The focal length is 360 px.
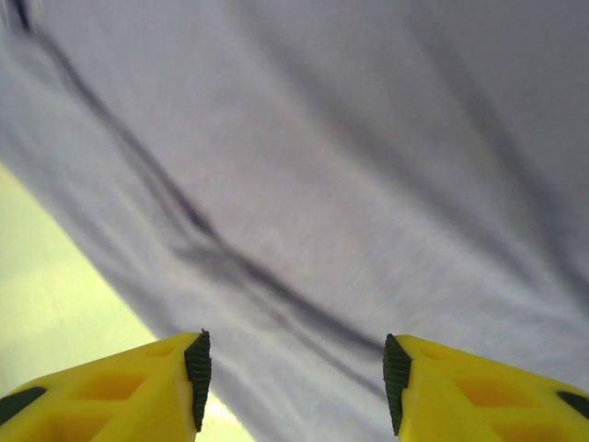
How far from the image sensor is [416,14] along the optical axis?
131 millimetres

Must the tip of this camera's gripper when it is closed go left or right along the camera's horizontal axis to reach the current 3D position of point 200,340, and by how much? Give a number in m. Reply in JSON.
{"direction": "left", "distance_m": 0.023}

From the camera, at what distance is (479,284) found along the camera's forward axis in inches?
5.57

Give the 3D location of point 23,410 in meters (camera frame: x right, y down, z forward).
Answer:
(-0.043, 0.030, 0.058)

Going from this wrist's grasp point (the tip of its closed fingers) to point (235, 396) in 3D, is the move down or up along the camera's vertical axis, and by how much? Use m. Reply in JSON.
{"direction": "down", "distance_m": 0.073}

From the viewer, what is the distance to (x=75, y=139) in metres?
0.23

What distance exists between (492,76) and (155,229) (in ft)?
0.61

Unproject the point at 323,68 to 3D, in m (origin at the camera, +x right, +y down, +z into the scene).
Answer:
(0.013, -0.064, 0.151)

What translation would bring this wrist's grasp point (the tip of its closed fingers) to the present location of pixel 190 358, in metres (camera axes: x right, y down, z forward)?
(-0.024, -0.003, -0.015)

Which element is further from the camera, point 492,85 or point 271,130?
point 271,130

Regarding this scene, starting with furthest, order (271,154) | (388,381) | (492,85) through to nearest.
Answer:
(271,154)
(492,85)
(388,381)

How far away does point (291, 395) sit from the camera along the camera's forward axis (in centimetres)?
19.8

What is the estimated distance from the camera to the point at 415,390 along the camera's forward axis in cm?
7.2

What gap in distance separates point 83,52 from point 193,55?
0.09 meters

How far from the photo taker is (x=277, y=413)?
20.5cm

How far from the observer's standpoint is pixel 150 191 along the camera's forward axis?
213mm

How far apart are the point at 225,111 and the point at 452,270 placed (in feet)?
0.41

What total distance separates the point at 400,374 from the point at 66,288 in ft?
0.93

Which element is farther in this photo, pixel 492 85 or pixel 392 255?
pixel 392 255

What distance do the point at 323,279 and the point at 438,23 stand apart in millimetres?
115

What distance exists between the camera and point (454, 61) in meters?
0.13

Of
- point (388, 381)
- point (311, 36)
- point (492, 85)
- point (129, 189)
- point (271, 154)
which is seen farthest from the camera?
point (129, 189)

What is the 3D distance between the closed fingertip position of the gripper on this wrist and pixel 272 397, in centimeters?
12.9

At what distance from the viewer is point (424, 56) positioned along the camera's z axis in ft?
0.44

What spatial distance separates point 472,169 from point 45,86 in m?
0.26

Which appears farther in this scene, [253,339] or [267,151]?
[253,339]

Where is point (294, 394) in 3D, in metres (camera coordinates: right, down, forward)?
(0.001, 0.094, 0.196)
